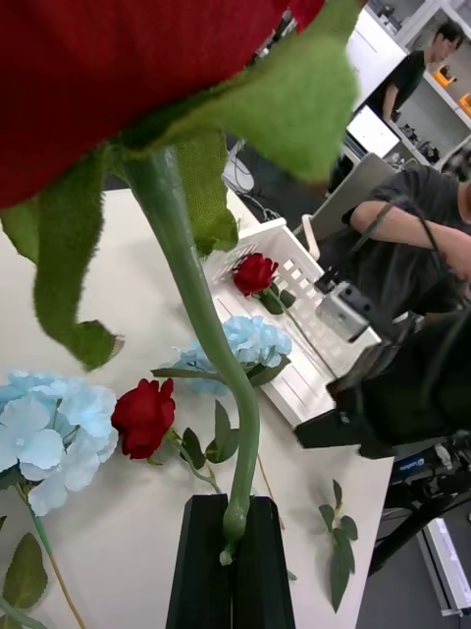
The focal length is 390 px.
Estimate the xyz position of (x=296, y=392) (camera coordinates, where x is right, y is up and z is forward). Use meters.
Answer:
(0.110, -0.135, 0.666)

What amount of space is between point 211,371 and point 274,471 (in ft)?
0.630

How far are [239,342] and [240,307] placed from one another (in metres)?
0.231

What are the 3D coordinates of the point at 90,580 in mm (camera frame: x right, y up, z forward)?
(-128, -239, 343)

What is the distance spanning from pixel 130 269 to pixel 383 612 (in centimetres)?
167.2

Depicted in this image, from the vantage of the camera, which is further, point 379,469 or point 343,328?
point 379,469

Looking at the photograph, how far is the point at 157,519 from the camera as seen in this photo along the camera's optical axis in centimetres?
41.0

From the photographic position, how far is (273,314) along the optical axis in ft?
2.478

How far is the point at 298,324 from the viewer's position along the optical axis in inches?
31.51

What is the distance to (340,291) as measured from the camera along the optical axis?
1.024 ft

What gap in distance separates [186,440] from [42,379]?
202 mm

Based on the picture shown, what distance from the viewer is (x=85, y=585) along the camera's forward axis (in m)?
0.338

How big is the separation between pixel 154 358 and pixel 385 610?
161.1 centimetres

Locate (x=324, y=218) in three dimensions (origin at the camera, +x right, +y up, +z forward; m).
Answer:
(0.329, 0.348, 1.394)

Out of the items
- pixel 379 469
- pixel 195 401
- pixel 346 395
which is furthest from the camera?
pixel 379 469

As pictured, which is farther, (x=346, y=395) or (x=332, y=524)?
(x=332, y=524)

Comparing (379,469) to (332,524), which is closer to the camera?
(332,524)

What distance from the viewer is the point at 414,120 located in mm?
3635

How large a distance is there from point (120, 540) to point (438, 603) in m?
1.966

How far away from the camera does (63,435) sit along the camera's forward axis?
30.1 centimetres

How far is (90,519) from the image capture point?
1.214 ft

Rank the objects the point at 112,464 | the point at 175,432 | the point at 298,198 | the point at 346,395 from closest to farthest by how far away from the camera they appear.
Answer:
1. the point at 346,395
2. the point at 112,464
3. the point at 175,432
4. the point at 298,198

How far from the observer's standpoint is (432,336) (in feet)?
0.888
